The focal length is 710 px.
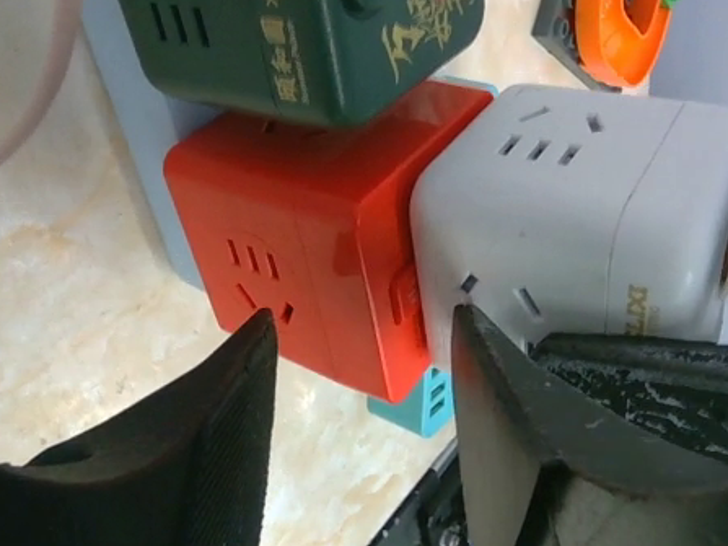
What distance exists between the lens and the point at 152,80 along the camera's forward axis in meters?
0.149

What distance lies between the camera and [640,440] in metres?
0.079

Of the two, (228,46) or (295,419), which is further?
(295,419)

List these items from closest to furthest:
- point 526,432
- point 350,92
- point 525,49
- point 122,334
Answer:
point 526,432 < point 350,92 < point 122,334 < point 525,49

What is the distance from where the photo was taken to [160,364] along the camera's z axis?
0.225 metres

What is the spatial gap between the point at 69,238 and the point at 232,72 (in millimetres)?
81

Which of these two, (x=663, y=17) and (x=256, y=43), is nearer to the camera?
(x=256, y=43)

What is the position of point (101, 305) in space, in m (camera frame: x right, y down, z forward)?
(-0.074, 0.009, 0.201)

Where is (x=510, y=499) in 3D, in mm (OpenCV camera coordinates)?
(17, 26, 84)

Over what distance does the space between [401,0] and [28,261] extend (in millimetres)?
116

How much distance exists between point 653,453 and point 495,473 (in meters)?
0.024

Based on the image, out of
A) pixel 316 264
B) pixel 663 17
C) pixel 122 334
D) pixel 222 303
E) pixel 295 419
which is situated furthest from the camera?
pixel 663 17

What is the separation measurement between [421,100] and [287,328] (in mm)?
63

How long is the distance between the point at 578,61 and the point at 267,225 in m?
0.299

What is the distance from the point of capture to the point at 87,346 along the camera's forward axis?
201 millimetres

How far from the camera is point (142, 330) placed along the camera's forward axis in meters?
0.215

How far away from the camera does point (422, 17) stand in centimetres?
13.3

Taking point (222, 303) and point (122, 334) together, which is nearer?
point (222, 303)

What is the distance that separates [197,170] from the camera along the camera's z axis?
0.160 meters

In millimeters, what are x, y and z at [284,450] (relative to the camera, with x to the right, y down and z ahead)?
(-33, 73, 295)

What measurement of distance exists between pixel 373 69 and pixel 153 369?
0.448 feet

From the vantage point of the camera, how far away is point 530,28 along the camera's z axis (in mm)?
357

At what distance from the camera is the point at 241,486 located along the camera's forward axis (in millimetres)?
94
